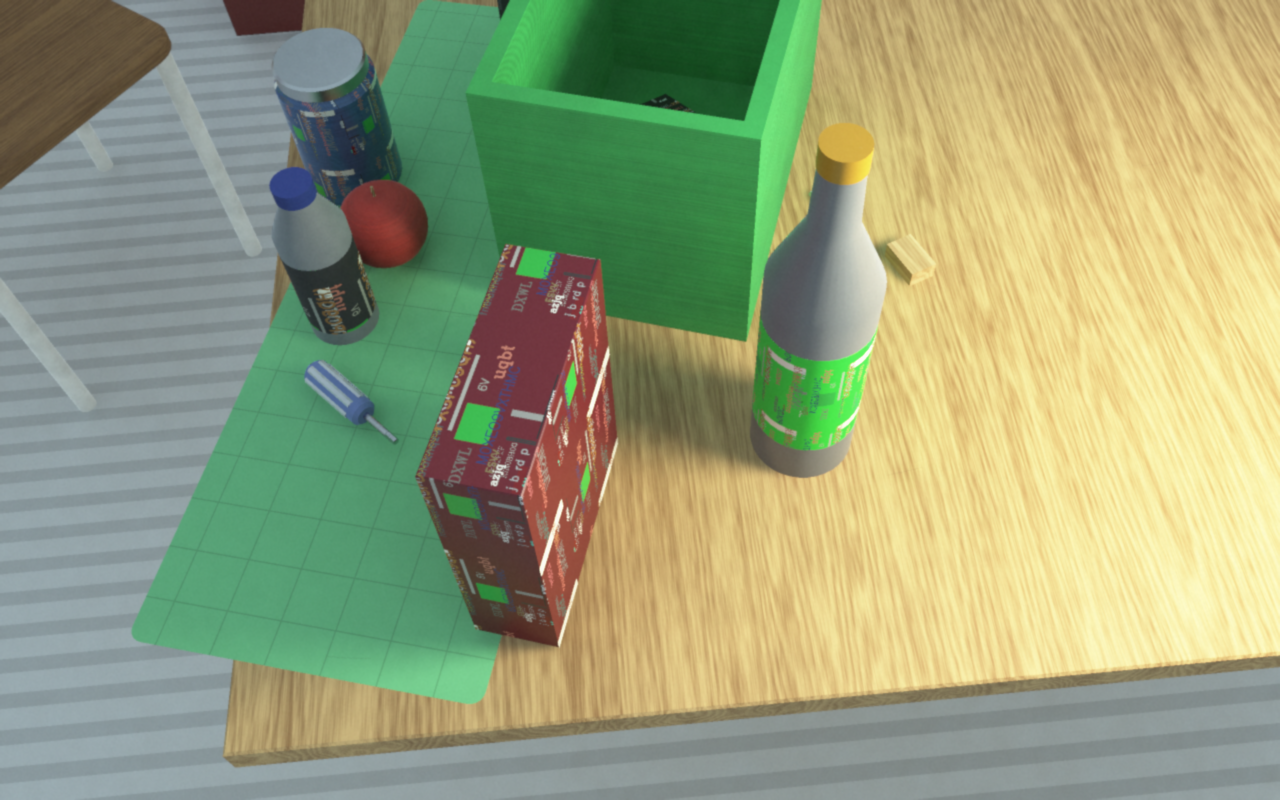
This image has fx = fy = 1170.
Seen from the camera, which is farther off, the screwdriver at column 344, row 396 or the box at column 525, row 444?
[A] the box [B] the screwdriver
B

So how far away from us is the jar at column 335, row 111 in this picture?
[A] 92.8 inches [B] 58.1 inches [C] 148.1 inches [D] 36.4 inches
D

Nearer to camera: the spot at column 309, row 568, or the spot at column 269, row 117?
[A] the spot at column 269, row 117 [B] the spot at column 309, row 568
B

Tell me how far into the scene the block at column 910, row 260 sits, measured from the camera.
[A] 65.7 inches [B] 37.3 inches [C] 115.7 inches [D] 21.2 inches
B

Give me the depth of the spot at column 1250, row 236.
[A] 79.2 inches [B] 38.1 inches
B

